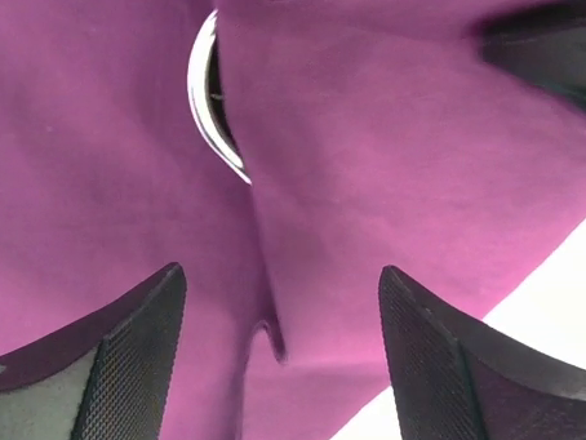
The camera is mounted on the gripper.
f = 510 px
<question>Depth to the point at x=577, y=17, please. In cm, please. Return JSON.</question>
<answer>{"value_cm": 12.2}</answer>
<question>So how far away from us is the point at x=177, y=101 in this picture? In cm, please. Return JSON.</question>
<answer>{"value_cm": 18.5}</answer>
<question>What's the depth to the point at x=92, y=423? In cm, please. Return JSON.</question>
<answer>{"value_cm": 8.2}</answer>
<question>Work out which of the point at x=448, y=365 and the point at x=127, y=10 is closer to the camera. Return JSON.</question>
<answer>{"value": "point at x=448, y=365"}</answer>
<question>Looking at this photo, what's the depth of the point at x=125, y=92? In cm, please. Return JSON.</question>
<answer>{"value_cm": 17.8}</answer>
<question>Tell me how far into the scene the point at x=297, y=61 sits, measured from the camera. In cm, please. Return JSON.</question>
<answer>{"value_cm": 15.2}</answer>
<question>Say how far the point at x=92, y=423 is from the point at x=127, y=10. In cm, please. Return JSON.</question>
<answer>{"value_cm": 13.9}</answer>
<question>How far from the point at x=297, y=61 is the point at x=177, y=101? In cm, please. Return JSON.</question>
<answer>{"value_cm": 5.5}</answer>
